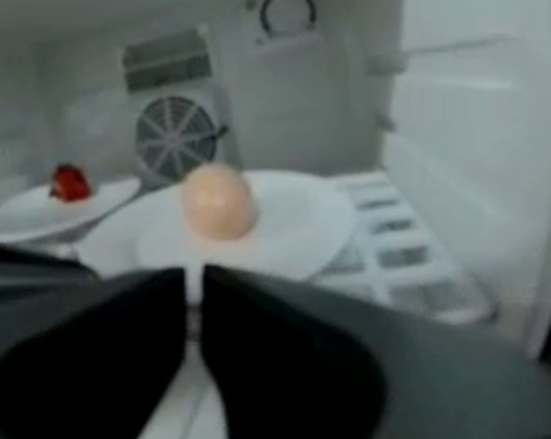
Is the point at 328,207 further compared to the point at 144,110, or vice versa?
the point at 144,110

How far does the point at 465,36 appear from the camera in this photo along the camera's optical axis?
0.09 m

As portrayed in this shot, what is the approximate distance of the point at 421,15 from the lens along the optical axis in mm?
113

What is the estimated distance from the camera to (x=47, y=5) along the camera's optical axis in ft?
0.51

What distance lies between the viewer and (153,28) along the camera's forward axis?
0.24 metres

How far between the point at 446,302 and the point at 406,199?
0.294ft

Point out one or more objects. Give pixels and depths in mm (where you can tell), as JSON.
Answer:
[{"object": "egg", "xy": [220, 205], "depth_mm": 172}, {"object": "plate", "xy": [309, 222]}]

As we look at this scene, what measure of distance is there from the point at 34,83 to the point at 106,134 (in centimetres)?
11.2

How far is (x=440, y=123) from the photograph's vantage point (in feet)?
0.43

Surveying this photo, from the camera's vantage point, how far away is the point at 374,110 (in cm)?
23.4

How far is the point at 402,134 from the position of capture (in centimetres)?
18.6

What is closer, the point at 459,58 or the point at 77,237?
the point at 459,58

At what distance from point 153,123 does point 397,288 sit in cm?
24.0

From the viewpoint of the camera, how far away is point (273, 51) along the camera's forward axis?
0.24 meters

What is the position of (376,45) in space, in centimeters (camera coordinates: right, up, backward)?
(6.9, 10.4, -18.3)

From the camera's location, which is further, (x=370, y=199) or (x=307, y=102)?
(x=307, y=102)

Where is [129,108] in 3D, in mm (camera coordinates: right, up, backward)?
(-140, 103, -272)

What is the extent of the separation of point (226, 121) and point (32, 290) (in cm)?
21.7
